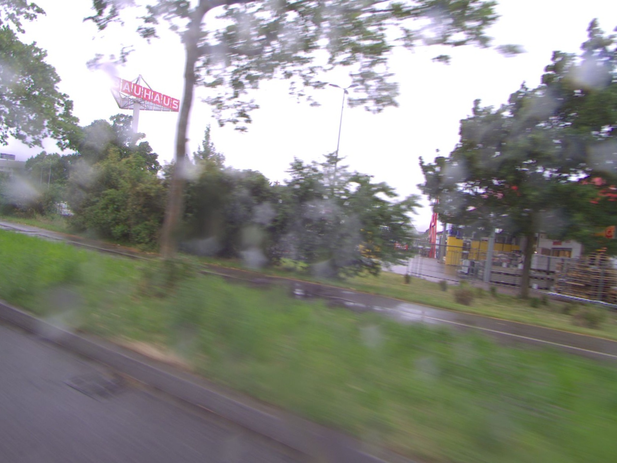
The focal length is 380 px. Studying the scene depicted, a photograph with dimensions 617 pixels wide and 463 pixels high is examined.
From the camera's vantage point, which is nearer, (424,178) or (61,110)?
(424,178)

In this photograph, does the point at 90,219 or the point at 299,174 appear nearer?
the point at 299,174

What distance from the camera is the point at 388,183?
42.2 feet

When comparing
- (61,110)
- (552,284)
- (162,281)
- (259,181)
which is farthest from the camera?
(552,284)

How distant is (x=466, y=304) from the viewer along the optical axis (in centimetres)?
1145

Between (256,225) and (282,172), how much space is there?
262 centimetres

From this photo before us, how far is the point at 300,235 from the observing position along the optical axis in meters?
13.2

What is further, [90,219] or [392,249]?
[90,219]

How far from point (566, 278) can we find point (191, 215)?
20996 mm

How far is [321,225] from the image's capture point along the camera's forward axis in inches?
492

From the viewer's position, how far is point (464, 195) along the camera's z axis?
17508mm

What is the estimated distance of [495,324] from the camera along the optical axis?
8.47 metres

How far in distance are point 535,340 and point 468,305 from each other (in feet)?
13.6

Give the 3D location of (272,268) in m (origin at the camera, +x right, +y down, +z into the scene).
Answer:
(-1.30, 1.31, 13.79)

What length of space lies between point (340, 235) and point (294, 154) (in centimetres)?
327

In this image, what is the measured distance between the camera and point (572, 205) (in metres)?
13.8

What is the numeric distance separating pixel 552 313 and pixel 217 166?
14606 millimetres

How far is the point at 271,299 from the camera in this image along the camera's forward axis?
23.2 feet

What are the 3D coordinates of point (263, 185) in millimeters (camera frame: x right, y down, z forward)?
(-1751, -1746, 14985)

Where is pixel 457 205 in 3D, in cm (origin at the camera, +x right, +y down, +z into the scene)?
(698, -115, 1806)

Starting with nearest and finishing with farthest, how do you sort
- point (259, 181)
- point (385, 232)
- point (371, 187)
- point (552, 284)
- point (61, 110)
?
point (371, 187), point (385, 232), point (259, 181), point (61, 110), point (552, 284)

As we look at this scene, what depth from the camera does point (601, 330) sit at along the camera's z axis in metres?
10.0

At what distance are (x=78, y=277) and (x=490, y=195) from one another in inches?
658
